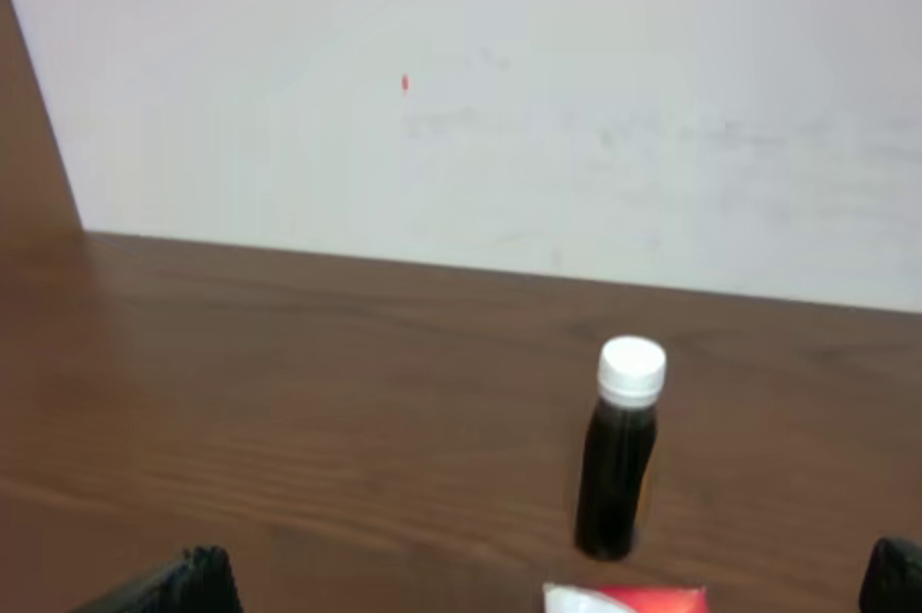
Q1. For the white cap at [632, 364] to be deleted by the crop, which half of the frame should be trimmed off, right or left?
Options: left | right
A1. right

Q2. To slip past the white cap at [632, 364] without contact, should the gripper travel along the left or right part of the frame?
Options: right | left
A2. left

